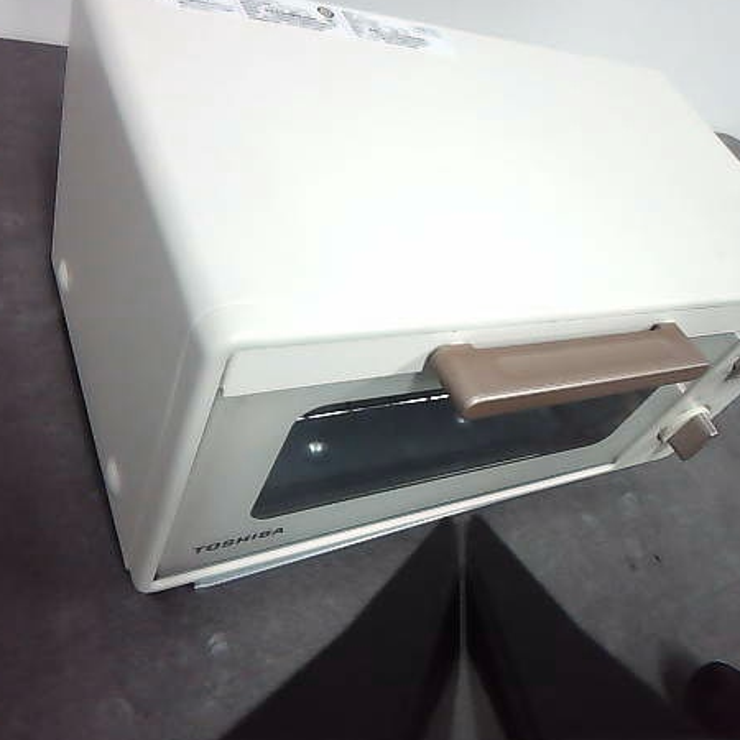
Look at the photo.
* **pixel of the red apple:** Not in the image.
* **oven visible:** Yes.
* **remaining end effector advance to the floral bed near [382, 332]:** Not visible.
